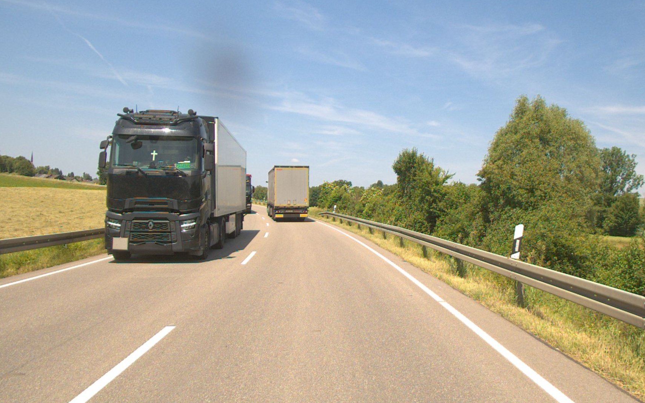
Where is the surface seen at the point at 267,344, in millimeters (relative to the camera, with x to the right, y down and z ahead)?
(-601, 1497, 6743)

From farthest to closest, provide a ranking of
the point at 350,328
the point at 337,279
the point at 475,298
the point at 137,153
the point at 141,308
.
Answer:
the point at 137,153 → the point at 337,279 → the point at 475,298 → the point at 141,308 → the point at 350,328

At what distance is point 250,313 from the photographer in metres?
8.64

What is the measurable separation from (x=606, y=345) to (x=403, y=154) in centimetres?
3621

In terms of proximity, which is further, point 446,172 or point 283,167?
point 283,167

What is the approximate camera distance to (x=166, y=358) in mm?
6102

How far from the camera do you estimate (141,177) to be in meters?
16.7

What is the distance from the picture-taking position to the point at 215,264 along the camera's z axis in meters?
15.6

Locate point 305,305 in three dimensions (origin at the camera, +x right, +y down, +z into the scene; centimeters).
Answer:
(-26, 152, 936)

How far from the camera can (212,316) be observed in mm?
8365

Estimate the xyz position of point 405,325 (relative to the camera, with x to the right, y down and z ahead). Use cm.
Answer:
(107, 152, 783)

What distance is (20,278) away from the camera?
12.6 meters

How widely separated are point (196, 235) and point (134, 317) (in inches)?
337

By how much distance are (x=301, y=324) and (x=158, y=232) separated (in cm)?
987

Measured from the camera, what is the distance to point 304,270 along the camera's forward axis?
1423cm

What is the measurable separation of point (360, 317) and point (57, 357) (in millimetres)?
3810

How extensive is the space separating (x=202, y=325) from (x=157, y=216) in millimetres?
9411

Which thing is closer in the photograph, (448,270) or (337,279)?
(337,279)

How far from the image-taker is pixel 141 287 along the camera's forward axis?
11.3 meters

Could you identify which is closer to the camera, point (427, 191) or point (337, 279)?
point (337, 279)

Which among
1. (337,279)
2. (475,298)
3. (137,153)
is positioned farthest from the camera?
(137,153)

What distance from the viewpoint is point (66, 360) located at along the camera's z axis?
603 centimetres

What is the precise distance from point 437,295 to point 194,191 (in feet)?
27.9
